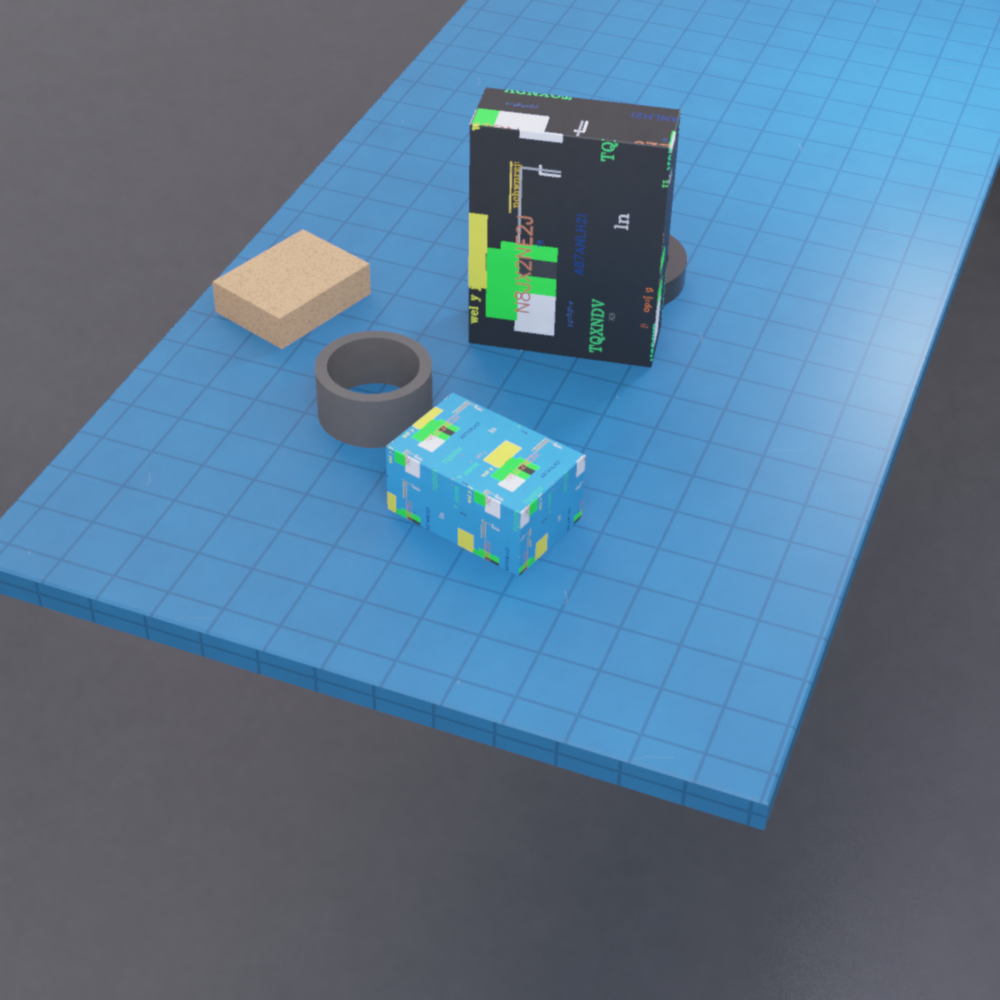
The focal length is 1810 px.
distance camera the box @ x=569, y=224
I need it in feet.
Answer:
4.8 feet.
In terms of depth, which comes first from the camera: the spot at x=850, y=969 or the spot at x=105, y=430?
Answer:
The spot at x=105, y=430.
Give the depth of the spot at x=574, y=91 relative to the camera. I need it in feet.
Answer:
6.3 feet.
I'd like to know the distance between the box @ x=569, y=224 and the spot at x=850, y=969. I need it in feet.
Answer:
3.2 feet.
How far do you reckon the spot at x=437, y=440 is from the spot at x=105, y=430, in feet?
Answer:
1.0 feet.
